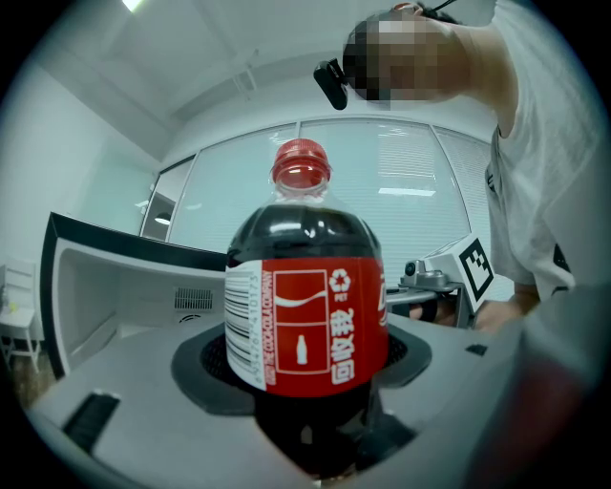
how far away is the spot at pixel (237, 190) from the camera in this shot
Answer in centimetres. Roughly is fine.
The camera is 90 cm from the spot at pixel (237, 190).
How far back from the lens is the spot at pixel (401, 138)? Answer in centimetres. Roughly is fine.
Depth: 76 cm.
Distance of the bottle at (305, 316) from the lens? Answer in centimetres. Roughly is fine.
The bottle at (305, 316) sits about 5 cm away.
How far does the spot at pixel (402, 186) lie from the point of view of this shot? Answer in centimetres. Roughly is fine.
Roughly 69 cm.
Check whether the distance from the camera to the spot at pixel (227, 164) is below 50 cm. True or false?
false
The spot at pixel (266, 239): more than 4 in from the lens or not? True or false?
false
